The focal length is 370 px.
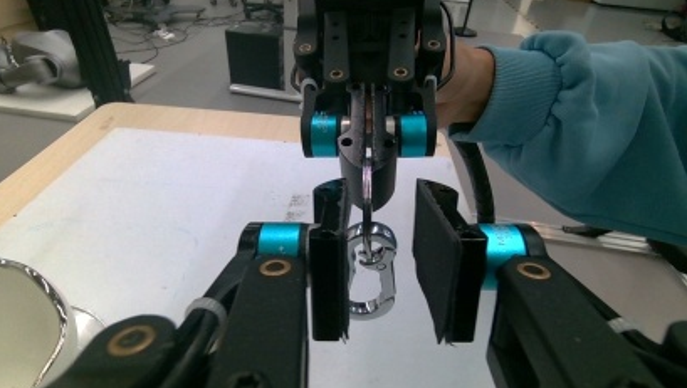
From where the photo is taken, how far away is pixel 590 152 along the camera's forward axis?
25.6 centimetres

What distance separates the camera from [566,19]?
3318 millimetres

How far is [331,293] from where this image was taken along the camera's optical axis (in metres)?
0.079

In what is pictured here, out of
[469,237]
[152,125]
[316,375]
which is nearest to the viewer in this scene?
[469,237]

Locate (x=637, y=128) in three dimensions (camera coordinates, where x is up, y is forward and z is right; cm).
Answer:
(4.7, 25.6, 21.0)

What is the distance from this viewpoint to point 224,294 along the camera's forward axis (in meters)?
0.069

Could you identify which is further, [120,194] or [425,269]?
[120,194]

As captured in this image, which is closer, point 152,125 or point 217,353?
point 217,353

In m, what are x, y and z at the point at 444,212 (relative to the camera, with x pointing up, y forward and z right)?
(-0.005, 0.090, 0.025)

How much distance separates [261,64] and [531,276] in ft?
7.023

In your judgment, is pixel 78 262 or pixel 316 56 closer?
pixel 316 56

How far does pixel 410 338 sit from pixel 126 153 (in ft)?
1.410

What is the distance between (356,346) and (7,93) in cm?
236.5

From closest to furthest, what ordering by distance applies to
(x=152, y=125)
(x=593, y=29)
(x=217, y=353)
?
(x=217, y=353) → (x=152, y=125) → (x=593, y=29)

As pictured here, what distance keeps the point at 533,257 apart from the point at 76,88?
2405 millimetres

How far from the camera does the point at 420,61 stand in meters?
0.152

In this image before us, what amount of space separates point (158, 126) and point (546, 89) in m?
0.546

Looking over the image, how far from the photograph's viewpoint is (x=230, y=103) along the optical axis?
6.512 ft

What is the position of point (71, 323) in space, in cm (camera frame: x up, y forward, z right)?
(-8.2, 23.0, -17.2)

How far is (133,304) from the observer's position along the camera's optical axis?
317 mm

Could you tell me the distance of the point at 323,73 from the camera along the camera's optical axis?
153mm

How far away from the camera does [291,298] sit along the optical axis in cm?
6.1

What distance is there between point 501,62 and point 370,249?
0.623 ft
